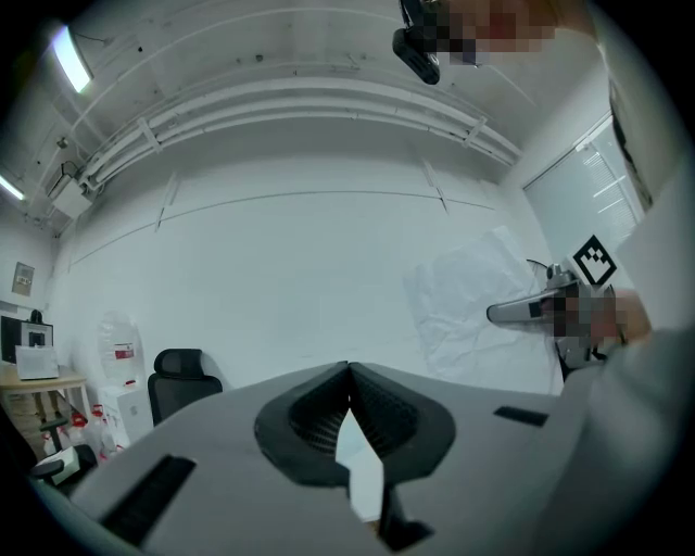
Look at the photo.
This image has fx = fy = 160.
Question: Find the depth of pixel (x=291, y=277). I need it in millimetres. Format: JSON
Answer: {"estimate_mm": 960}

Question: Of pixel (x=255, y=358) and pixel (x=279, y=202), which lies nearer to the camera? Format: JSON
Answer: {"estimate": "pixel (x=255, y=358)"}

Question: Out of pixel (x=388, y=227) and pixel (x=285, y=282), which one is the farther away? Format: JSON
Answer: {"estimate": "pixel (x=388, y=227)"}

